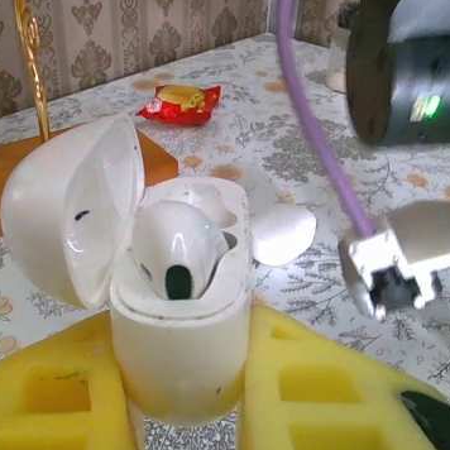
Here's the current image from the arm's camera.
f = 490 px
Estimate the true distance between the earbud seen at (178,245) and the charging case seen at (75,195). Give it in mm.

16mm

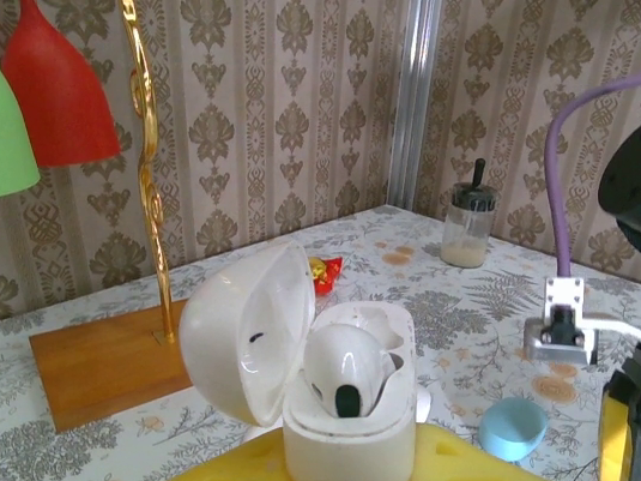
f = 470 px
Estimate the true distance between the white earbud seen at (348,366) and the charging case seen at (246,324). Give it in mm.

16mm

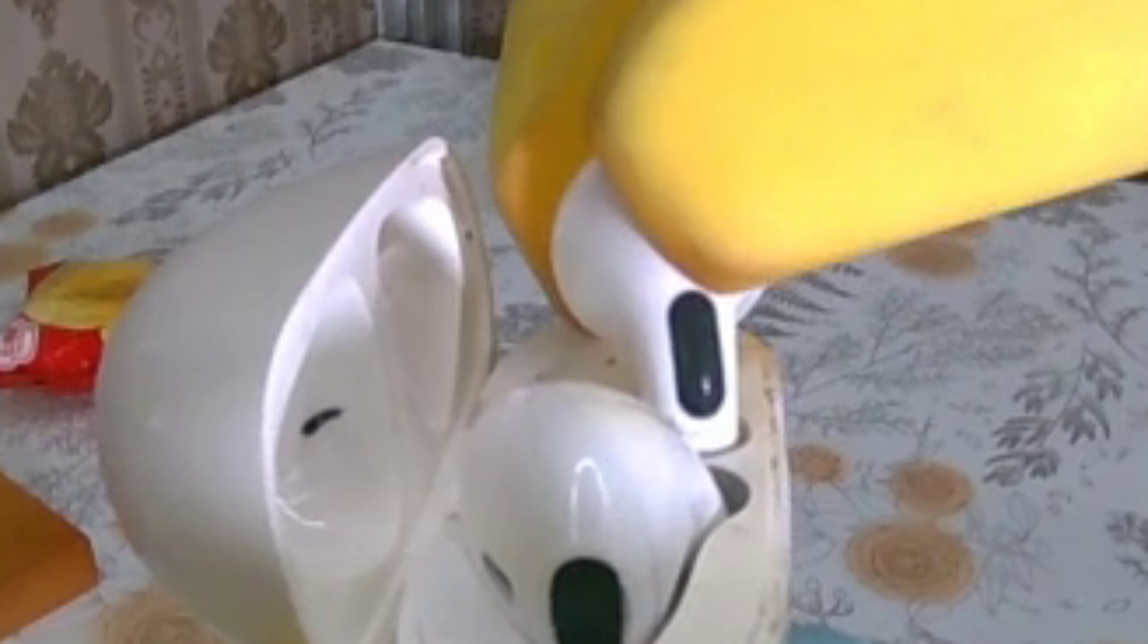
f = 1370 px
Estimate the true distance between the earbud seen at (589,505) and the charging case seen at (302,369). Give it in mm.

16mm

